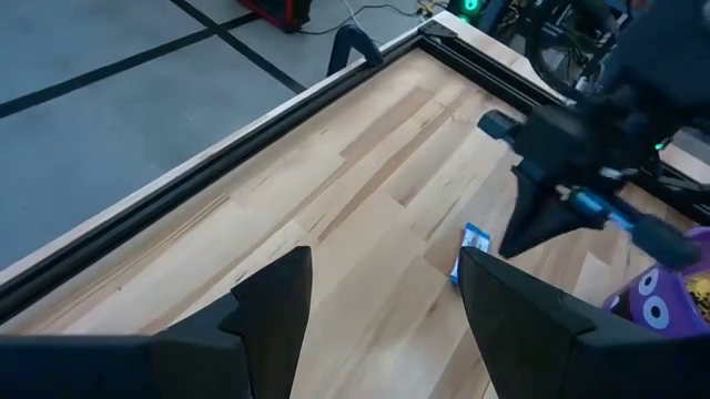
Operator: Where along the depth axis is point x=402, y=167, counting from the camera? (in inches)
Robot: approx. 19.4 in
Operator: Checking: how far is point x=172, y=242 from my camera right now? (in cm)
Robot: approx. 36.3 cm
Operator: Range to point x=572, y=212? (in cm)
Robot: approx. 26.6 cm
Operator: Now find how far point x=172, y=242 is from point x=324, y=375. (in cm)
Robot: approx. 20.0 cm
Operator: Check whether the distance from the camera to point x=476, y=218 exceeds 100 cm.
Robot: no
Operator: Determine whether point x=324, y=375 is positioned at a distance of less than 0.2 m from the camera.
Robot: no
